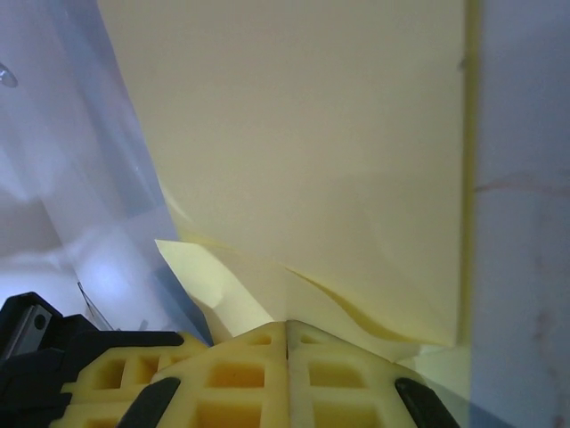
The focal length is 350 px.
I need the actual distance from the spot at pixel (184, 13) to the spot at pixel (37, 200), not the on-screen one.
64.5 cm
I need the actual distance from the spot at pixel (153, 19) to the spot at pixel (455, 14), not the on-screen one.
7.1 cm
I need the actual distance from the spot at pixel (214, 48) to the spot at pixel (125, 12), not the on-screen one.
4.0 cm
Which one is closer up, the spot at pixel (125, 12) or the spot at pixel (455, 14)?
the spot at pixel (455, 14)
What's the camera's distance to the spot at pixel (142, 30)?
8.8 cm
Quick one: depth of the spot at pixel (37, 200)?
58.5 cm
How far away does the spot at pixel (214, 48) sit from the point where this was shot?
7.1 cm
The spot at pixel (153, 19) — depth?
8.3 cm
